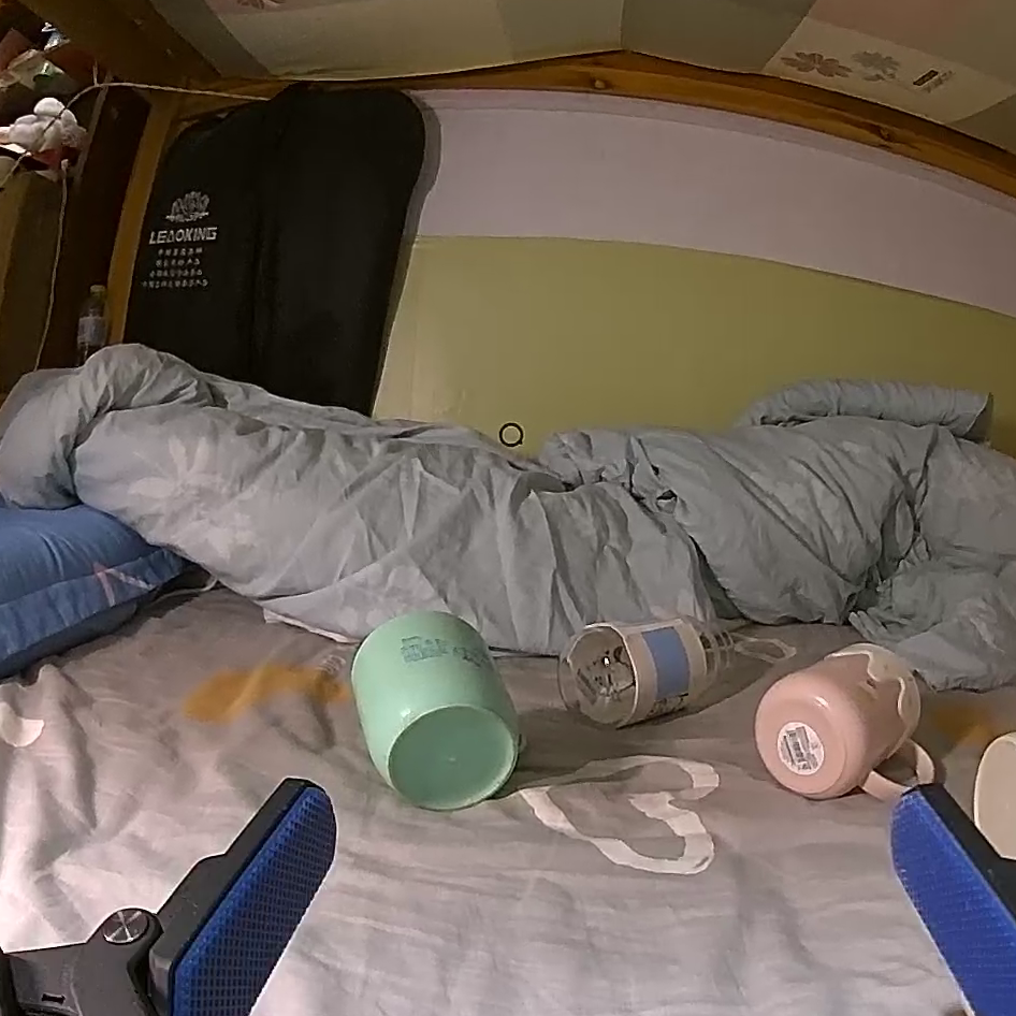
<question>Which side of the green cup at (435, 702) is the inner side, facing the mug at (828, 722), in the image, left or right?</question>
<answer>right</answer>
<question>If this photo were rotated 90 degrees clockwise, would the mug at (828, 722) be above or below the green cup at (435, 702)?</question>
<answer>below</answer>
